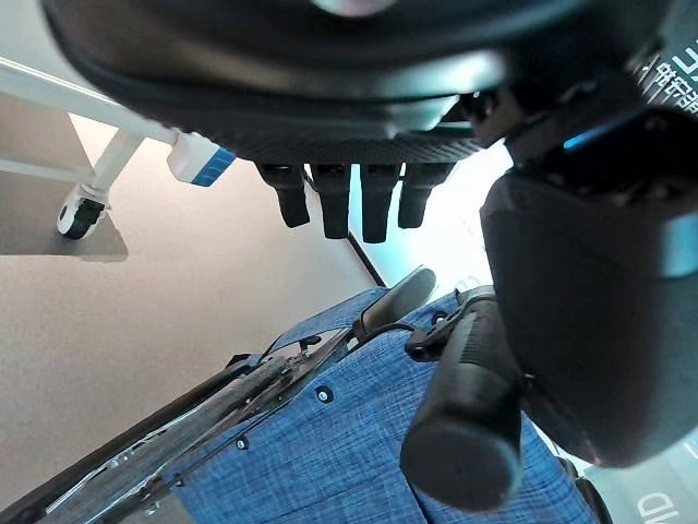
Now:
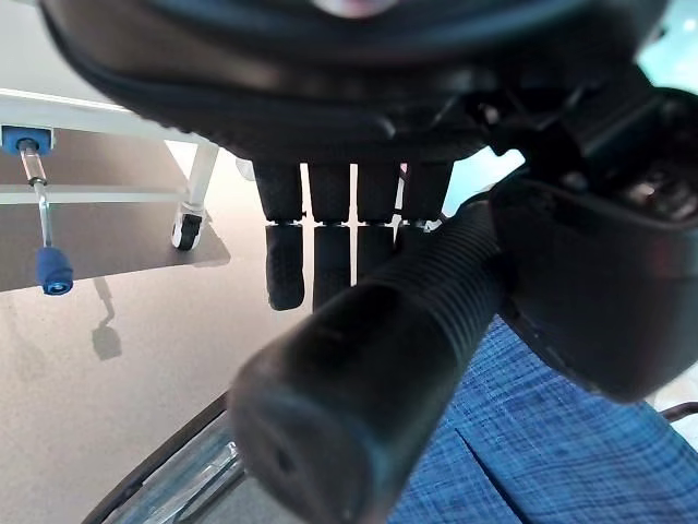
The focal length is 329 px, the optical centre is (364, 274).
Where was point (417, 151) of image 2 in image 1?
on the gripper
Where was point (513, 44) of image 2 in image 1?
on the gripper
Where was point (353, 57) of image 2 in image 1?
on the gripper
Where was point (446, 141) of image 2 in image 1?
on the gripper
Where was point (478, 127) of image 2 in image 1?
on the gripper
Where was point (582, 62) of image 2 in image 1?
on the gripper
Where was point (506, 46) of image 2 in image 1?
on the gripper
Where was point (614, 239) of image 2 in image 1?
on the gripper
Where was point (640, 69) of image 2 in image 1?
on the gripper
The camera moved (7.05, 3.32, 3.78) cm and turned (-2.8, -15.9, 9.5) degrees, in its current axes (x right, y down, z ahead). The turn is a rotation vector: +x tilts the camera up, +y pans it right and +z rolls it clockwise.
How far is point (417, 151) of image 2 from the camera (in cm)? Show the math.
Match in image 1: it moves with the camera, so can't triangulate
Estimated depth ~ 6.7 cm
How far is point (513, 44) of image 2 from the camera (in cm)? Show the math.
Match in image 1: it moves with the camera, so can't triangulate
Estimated depth ~ 4.3 cm
